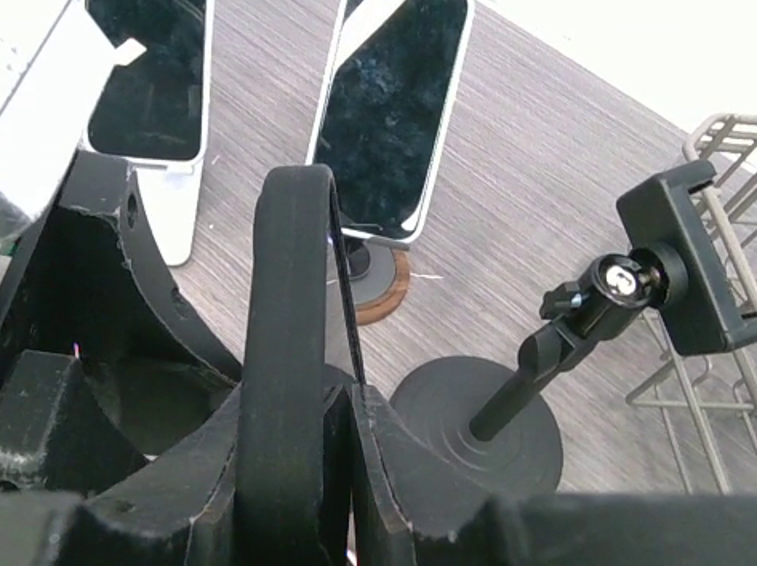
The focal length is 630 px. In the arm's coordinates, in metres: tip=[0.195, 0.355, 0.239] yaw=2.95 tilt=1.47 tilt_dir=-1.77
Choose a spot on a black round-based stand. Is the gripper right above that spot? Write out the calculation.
Black round-based stand: at (437, 398)
Spot straight below the gripper: (309, 401)
Gap right in the image ≈ 0.096 m
Gap up in the image ≈ 0.111 m
Image right, in the arm's axes = (cos(yaw), sin(yaw)) = (cos(2.95), sin(2.95)) = (-0.982, 0.190)
Image up, in the arm's axes = (-sin(yaw), cos(yaw)) = (-0.190, -0.982)
Move = gap right * image right + gap up * image up = 0.096 * (-0.982, 0.190) + 0.111 * (-0.190, -0.982) = (-0.115, -0.091) m
Target = tip + move = (0.195, 0.355) + (-0.115, -0.091) = (0.080, 0.264) m
Length of the move = sqrt((-0.115)^2 + (-0.091)^2) = 0.147 m
Lined up (within 0.02 m)? 0.147 >= 0.02, so no
